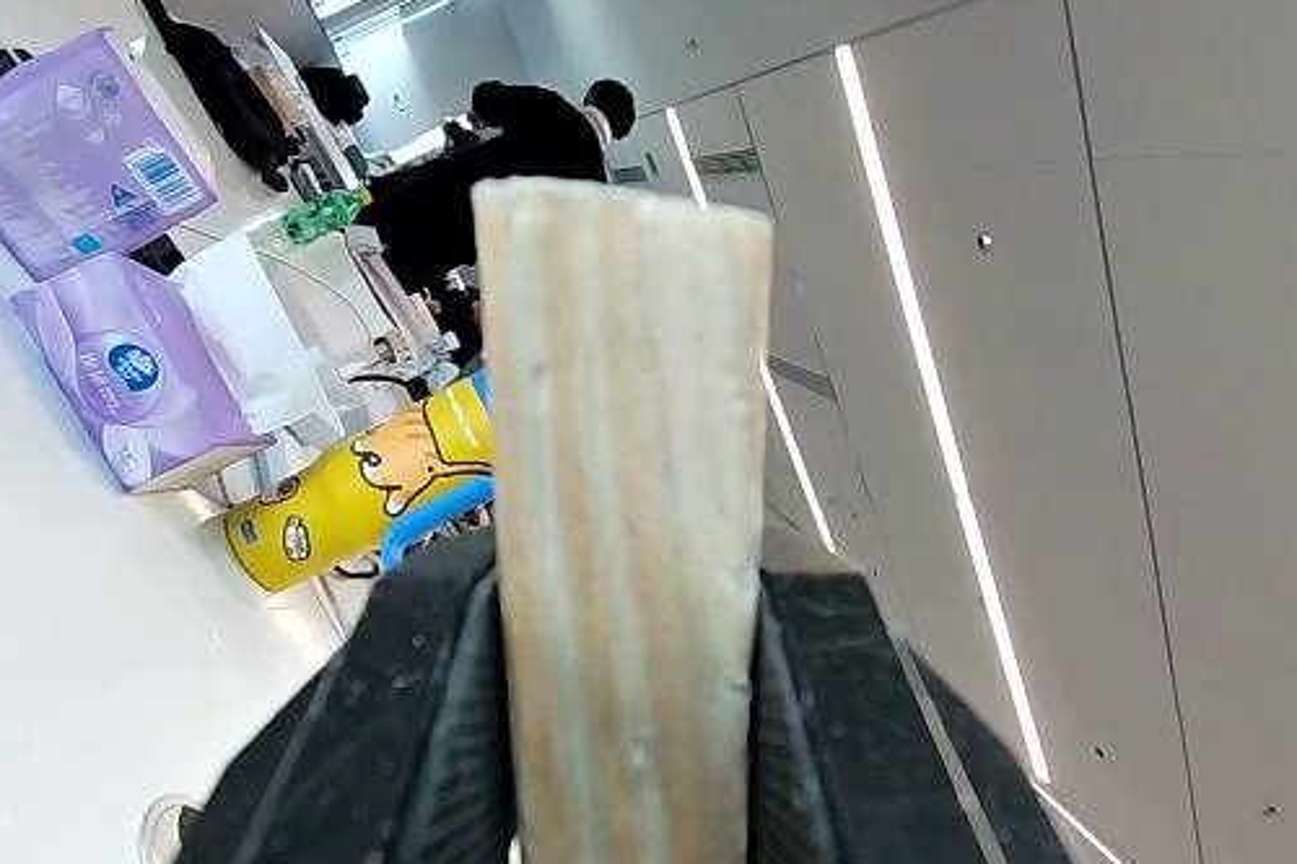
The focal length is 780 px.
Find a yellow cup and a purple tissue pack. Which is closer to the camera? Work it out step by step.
Yellow cup: pixel (330, 515), depth: about 52.8 cm
Purple tissue pack: pixel (112, 325), depth: about 42.1 cm
Depths: 42.1 < 52.8
Closer to the camera: purple tissue pack
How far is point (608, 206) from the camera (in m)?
0.068
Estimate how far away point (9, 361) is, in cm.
38.7
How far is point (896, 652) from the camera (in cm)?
6.6
